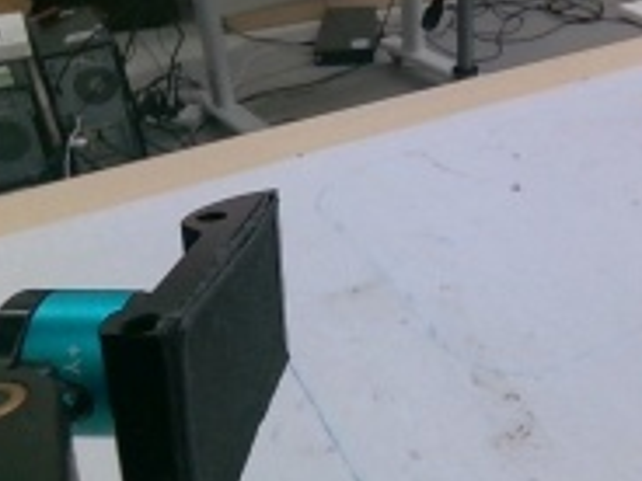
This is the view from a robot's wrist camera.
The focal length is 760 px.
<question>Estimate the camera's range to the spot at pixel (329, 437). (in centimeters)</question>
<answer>25.8 cm or so.</answer>
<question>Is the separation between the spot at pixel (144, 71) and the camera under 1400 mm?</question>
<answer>no</answer>
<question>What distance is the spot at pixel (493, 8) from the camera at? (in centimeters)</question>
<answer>I'd say 257.4 cm.</answer>
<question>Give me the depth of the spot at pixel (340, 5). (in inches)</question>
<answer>102.2 in, roughly.</answer>
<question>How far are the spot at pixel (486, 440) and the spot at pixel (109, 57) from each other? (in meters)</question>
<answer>I get 1.491 m.</answer>
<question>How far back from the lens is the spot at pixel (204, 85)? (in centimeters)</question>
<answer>213.2 cm or so.</answer>
